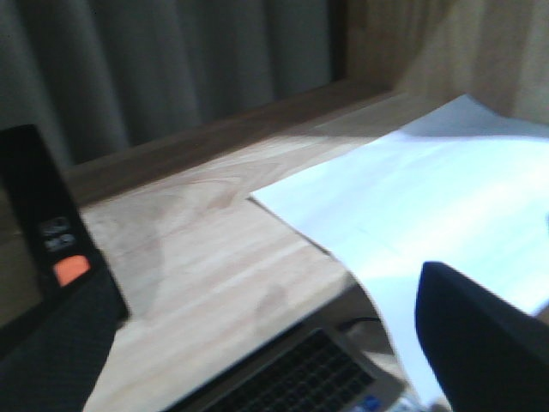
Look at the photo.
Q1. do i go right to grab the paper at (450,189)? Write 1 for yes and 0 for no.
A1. 1

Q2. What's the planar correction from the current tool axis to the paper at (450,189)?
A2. right: 15.4 cm, down: 5.4 cm

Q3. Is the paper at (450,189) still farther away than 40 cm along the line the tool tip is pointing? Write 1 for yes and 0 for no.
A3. 0

